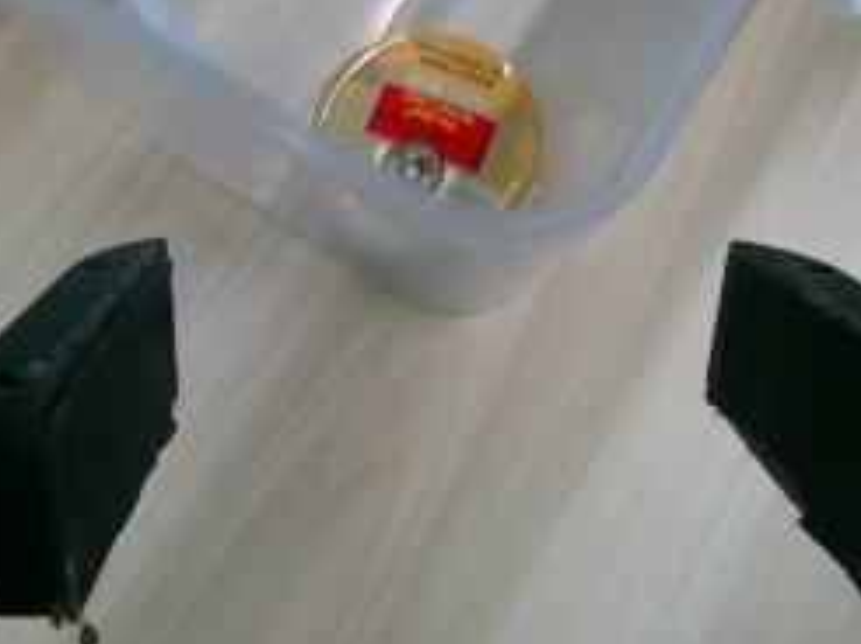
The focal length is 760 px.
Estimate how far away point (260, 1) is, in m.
0.271
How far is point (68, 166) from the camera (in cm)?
25.2
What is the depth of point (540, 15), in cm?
26.9
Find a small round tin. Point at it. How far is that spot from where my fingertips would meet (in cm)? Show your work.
Where the fingertips would meet: pixel (442, 288), depth ~ 11.4 cm
Small round tin: pixel (425, 103), depth ~ 22.9 cm
Ahead = object depth - fingertip depth = 22.9 - 11.4 = 11.5 cm
Right of the fingertips ~ 0.4 cm
Down from the fingertips ~ -4.8 cm
Straight-line distance = sqrt(ahead**2 + right**2 + down**2) = sqrt(11.5**2 + 0.4**2 + (-4.8)**2) = 12.5 cm
